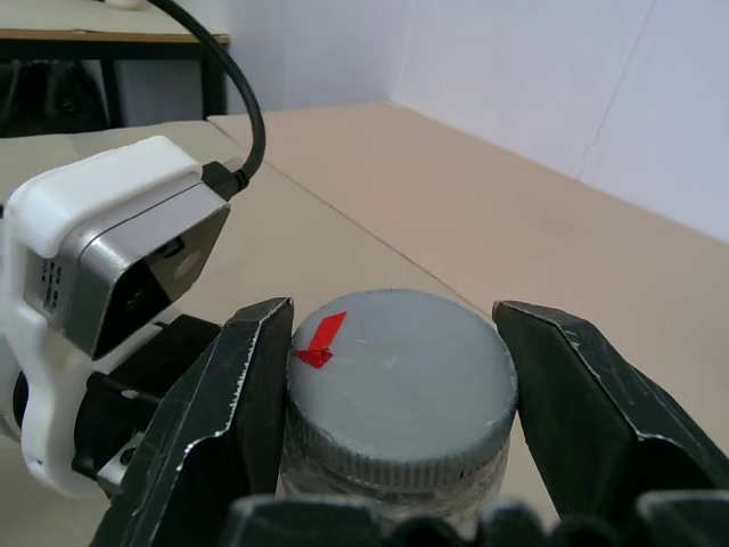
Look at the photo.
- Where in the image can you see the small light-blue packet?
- no small light-blue packet in this image
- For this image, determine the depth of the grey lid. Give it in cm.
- 8.3 cm
